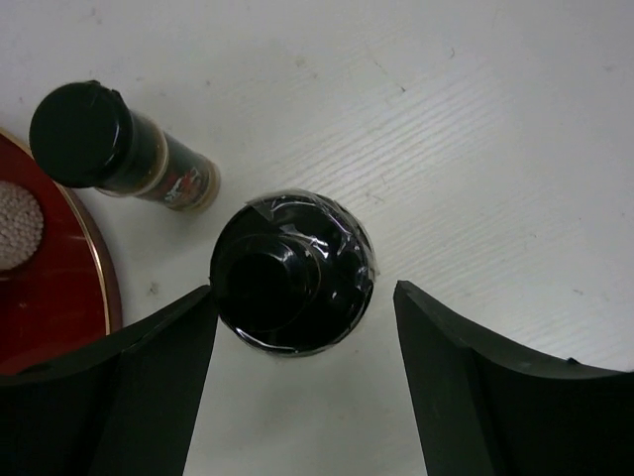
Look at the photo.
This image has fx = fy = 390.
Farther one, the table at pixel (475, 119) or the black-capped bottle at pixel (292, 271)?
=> The table
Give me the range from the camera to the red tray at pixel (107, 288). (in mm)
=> ~229 mm
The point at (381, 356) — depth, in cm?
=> ~23 cm
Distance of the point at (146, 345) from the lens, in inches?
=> ~4 in
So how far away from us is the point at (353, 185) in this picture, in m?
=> ~0.24 m
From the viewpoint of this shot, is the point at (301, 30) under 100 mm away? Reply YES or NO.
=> NO
